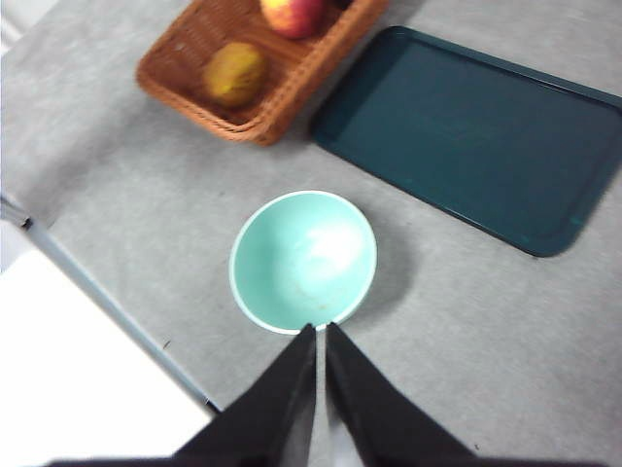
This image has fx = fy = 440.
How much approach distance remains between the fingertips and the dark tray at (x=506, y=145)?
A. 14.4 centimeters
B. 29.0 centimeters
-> B
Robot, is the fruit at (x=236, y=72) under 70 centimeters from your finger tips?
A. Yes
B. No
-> A
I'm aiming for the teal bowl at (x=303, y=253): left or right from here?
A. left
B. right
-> A
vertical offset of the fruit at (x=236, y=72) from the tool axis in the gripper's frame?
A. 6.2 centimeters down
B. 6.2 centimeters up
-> B
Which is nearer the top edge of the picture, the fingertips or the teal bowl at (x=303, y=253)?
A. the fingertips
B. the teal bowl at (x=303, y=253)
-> B
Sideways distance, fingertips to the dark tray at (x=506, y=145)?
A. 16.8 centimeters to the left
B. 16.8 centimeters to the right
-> B
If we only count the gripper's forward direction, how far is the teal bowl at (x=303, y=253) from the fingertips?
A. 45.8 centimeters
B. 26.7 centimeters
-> B
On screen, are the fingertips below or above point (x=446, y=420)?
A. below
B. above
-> B
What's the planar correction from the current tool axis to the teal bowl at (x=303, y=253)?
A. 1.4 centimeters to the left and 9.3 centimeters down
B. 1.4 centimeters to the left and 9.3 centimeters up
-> A
